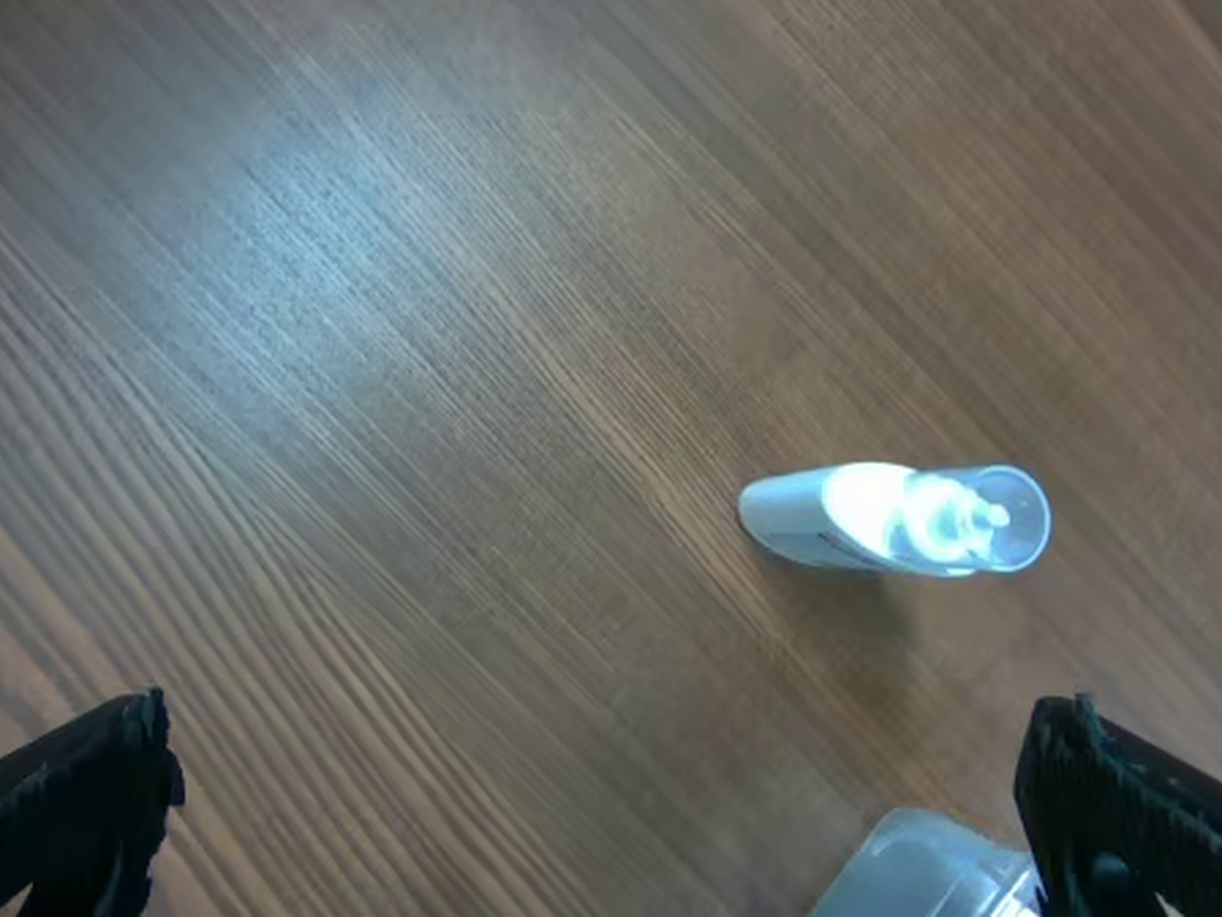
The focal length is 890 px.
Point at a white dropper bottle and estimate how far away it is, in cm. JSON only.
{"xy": [866, 512], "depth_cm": 28.2}
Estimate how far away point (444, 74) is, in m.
0.374
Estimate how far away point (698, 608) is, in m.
0.366
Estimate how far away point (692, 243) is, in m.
0.386
